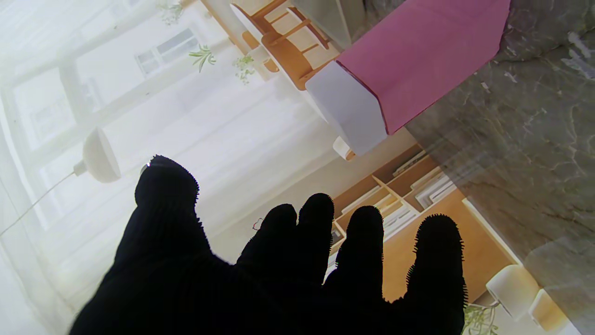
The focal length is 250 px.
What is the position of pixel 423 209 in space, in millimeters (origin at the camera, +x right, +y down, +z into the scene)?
(243, 70, 464)

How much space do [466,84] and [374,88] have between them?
14.9 cm

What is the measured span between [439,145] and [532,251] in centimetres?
20.2

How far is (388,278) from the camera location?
0.437m

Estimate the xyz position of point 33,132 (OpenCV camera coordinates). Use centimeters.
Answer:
(-61.3, -9.1, 59.4)

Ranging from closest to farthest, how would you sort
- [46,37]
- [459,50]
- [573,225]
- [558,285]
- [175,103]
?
1. [459,50]
2. [573,225]
3. [558,285]
4. [175,103]
5. [46,37]

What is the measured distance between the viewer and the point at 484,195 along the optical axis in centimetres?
39.1

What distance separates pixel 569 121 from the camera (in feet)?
0.596

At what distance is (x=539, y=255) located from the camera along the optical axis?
0.359 m

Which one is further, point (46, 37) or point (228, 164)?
point (46, 37)

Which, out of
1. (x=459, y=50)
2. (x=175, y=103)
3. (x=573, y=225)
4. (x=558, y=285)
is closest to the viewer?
(x=459, y=50)

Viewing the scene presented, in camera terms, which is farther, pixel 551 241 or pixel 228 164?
pixel 228 164

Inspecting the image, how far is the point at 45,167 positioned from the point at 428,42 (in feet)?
2.527

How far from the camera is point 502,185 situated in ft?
1.062

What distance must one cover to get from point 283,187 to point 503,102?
1.134 ft

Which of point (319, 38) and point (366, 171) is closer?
point (366, 171)

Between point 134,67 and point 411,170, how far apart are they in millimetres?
666

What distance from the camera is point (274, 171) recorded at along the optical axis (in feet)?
1.632

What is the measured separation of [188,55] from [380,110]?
1.845ft

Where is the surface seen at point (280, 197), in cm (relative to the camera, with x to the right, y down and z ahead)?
(-2.0, 4.9, 48.4)

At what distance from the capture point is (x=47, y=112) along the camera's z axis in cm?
60.3

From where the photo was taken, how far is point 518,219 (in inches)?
13.64

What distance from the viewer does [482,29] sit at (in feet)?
0.558
